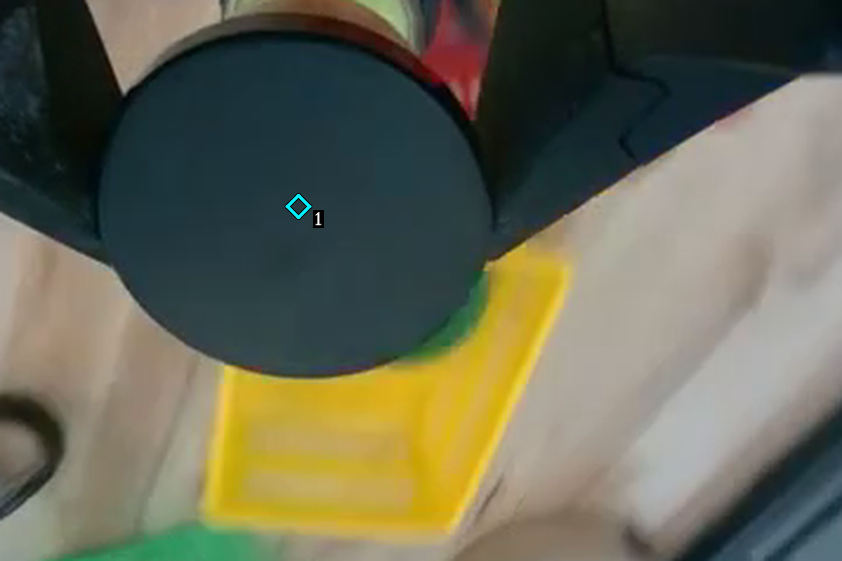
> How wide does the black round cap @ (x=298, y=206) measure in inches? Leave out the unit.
1.7
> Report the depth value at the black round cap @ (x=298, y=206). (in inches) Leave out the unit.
3.4
